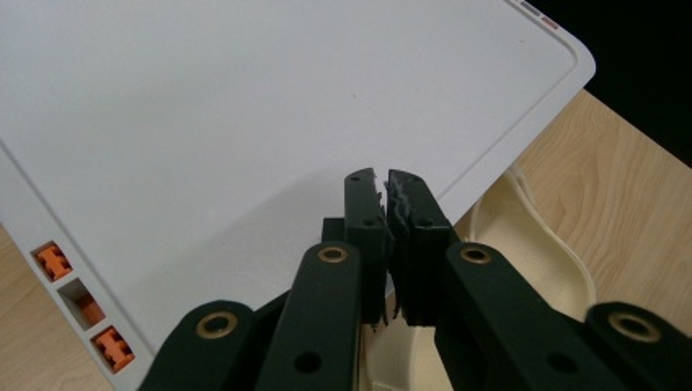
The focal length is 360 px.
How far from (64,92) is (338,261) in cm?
10.9

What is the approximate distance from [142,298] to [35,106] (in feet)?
0.237

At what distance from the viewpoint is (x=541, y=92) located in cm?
15.9

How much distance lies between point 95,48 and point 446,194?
0.133 m

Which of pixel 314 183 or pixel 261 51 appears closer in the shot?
pixel 314 183

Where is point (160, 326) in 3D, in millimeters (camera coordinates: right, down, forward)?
(-45, 32, 85)

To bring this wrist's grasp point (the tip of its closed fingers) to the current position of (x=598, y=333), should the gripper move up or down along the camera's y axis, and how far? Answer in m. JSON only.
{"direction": "down", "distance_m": 0.020}

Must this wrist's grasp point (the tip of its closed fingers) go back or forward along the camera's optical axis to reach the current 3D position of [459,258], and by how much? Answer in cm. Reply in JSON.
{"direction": "back", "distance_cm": 4.1}

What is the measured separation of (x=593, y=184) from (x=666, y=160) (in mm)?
139

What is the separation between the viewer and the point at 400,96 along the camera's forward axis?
14.2 centimetres

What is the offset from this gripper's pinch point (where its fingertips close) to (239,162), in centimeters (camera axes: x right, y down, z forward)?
(-4.4, -1.3, 0.2)

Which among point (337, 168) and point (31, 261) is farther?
point (337, 168)

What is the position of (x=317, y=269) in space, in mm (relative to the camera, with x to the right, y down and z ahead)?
(-5, 14, 67)

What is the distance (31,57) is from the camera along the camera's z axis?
0.383ft

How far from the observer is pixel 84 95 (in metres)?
0.113

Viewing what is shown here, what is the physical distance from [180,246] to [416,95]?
104 millimetres

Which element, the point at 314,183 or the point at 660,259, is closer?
the point at 314,183

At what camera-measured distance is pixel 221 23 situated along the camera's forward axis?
5.61 inches

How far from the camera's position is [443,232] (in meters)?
0.076

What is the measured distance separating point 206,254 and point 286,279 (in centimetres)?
2.3

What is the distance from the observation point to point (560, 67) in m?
0.172

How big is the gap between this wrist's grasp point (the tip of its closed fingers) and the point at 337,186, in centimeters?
1.5

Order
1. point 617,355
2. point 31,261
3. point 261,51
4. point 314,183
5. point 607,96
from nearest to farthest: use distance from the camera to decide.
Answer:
point 617,355
point 31,261
point 314,183
point 261,51
point 607,96

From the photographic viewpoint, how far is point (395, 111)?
0.450 ft

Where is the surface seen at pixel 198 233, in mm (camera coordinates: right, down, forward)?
(-41, 11, 99)

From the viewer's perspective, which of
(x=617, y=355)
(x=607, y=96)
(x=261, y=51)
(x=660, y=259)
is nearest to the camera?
(x=617, y=355)

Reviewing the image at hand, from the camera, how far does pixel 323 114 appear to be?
13.0 cm
